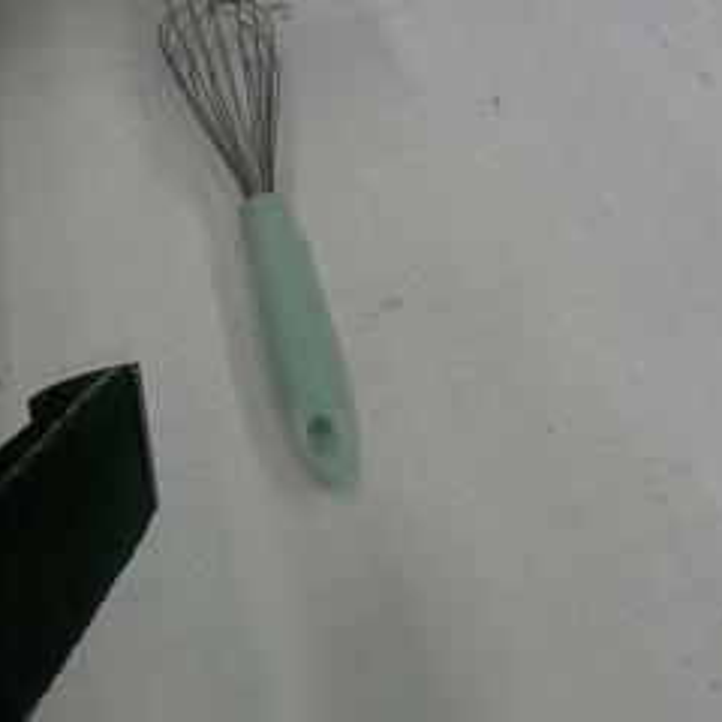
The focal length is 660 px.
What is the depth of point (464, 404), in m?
0.251
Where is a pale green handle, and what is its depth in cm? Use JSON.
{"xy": [299, 341], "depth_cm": 24.5}
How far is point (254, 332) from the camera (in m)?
0.270
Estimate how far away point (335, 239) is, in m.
0.297
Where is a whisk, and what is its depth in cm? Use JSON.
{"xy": [215, 34], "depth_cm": 38.7}
